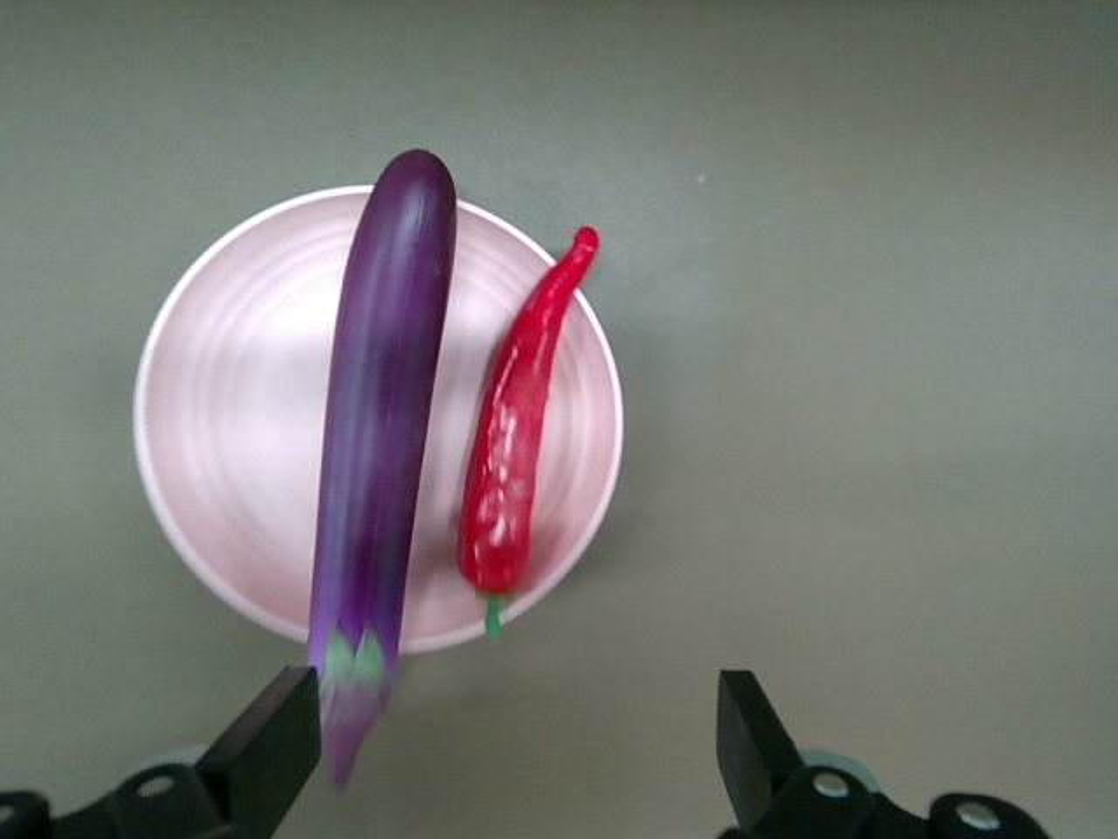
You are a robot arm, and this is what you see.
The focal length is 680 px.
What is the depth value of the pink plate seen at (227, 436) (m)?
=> 0.286 metres.
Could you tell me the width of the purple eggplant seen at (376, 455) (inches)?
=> Around 1.4 inches, I'd say.
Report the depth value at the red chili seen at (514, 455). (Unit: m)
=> Roughly 0.279 metres.
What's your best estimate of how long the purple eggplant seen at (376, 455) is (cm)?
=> I'd put the purple eggplant seen at (376, 455) at 24.5 centimetres.
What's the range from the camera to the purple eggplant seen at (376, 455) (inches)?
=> The depth is 9.7 inches.
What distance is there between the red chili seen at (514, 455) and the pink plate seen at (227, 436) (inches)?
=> Around 4.8 inches, point to point.
